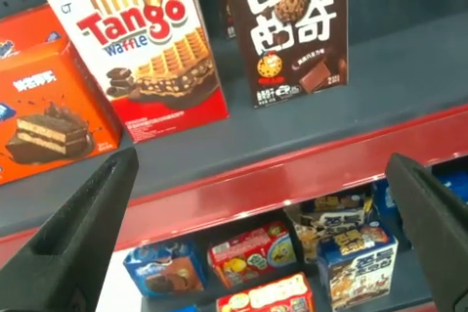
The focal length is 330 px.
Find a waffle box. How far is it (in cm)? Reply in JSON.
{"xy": [140, 40], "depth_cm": 25.0}
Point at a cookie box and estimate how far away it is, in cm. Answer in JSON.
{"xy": [270, 307], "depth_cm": 51.0}
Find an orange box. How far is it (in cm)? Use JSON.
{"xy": [20, 117], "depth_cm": 27.8}
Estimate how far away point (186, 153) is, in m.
0.285
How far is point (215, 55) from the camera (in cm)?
40.8
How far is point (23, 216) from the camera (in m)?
0.281
